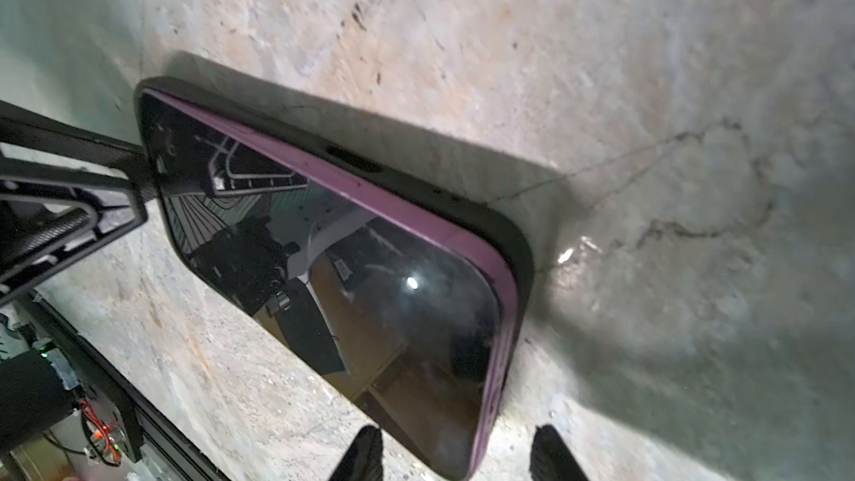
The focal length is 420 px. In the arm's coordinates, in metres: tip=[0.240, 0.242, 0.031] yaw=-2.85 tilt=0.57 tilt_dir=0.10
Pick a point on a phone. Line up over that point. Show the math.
Phone: at (382, 274)
Spot straight below the gripper: (474, 413)
Gap right in the picture ≈ -0.026 m
Gap up in the picture ≈ 0.030 m
Picture right, in the arm's axes = (cos(yaw), sin(yaw)) = (cos(-2.85), sin(-2.85)) = (-0.958, -0.287)
Picture up, in the arm's axes = (-sin(yaw), cos(yaw)) = (0.287, -0.958)
Move = gap right × picture right + gap up × picture up = -0.026 × (-0.958, -0.287) + 0.030 × (0.287, -0.958) = (0.034, -0.021) m
New position = tip + move = (0.240, 0.242) + (0.034, -0.021) = (0.274, 0.221) m
Length of the move = √(0.034² + (-0.021)²) = 0.040 m
Lined up already (within 0.02 m)? 0.040 ≥ 0.02, so no
